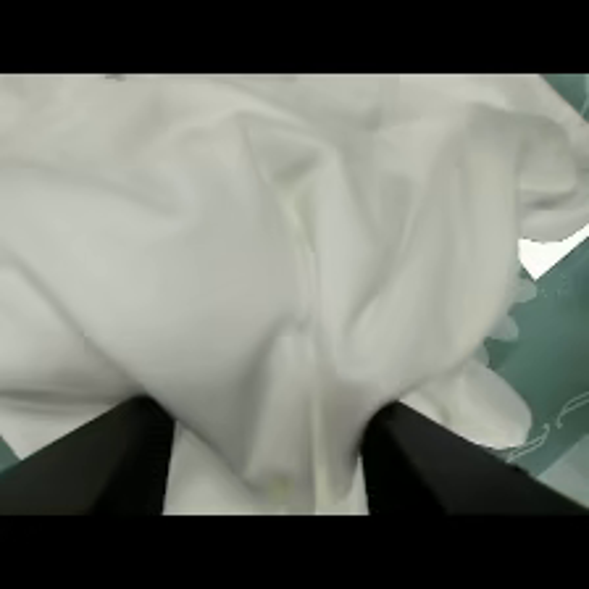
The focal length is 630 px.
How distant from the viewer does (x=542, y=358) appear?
12.21 inches

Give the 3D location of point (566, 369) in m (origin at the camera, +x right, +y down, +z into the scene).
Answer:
(0.146, 0.032, 0.315)

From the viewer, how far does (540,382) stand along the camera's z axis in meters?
0.315

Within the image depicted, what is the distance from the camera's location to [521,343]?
0.306m

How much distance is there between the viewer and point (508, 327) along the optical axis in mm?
302

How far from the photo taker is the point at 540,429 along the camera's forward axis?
324 mm

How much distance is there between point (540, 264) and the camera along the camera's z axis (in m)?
0.294

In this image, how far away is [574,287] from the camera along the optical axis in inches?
11.85

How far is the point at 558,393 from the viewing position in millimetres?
319

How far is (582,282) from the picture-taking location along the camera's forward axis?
0.987 ft
